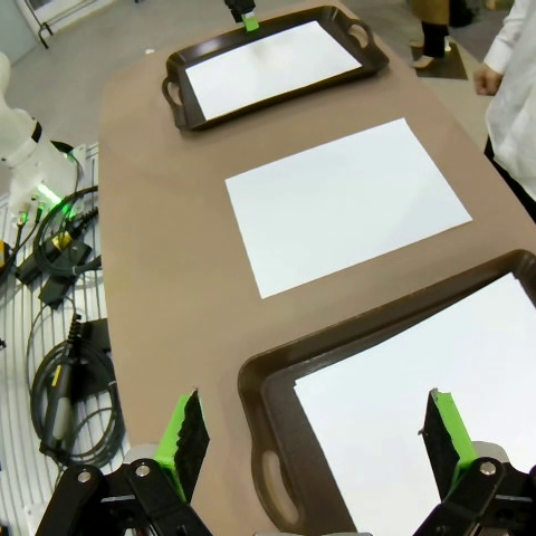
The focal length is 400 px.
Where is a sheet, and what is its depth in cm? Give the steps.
Position in the image: (351, 200)
Endpoints: (244, 239), (438, 169)
Apparent span = √((438 − 244)² + (239 − 169)²) = 206 px
Physical span ≈ 29.5 cm
Depth = focal length × physical span / apparent span = 400 × 29.5 / 206 = 57.3 cm
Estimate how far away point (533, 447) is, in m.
0.372
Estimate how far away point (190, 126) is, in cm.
62.1
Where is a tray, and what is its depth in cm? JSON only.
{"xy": [281, 430], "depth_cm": 42.1}
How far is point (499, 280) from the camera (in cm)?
46.1
